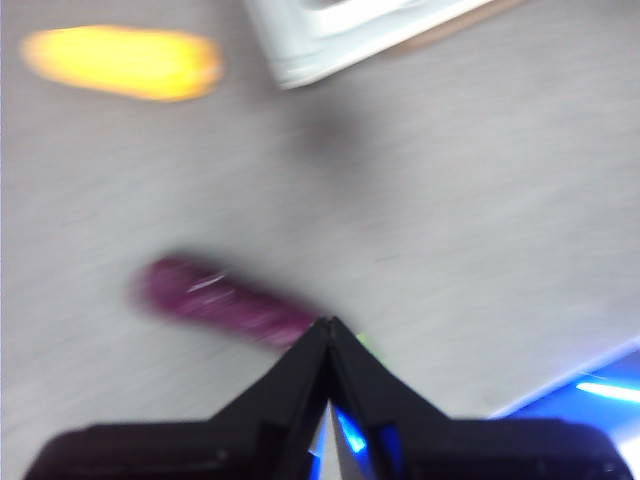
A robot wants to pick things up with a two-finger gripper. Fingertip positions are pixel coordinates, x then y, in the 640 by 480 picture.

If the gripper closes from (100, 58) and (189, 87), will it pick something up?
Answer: No

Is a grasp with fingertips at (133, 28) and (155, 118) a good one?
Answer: Yes

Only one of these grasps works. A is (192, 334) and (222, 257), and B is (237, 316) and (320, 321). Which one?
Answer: A

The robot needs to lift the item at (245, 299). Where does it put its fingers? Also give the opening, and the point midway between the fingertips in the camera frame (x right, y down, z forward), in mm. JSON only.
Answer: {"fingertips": [[217, 342], [244, 260]], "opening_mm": 58, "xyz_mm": [-66, 42, 313]}

